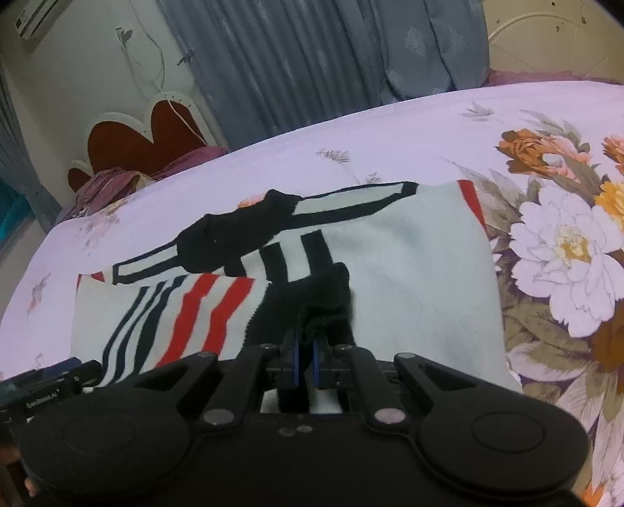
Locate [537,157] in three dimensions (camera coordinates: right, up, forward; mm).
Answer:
(259, 123, 237)

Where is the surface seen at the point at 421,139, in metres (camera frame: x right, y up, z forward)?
(0.145, 0.165, 0.332)

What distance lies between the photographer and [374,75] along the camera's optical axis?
1.175 m

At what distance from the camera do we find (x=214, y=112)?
1.391 meters

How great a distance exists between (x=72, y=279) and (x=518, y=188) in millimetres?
706

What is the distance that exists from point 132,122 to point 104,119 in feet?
0.871

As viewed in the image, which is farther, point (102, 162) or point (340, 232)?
point (102, 162)

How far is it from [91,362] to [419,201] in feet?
1.159

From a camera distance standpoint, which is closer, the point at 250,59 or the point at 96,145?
the point at 250,59

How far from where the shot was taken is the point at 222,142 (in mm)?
1543

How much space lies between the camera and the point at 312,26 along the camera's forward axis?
1041mm

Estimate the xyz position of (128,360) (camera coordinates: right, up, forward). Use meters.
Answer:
(-0.170, -0.089, 0.224)

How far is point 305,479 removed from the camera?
0.039 m

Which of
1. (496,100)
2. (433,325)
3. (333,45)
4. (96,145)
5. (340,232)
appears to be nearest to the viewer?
(433,325)

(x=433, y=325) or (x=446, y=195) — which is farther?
(x=446, y=195)

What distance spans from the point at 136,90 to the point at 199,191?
5.177 ft

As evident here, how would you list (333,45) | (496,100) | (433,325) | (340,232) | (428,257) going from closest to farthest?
(433,325), (428,257), (340,232), (496,100), (333,45)

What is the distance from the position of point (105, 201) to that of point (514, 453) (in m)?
1.672

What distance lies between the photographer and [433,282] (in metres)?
0.189

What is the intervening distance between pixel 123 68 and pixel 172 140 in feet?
2.099

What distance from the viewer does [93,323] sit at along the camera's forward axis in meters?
0.292

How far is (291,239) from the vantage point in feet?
0.868

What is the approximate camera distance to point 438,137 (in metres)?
0.322
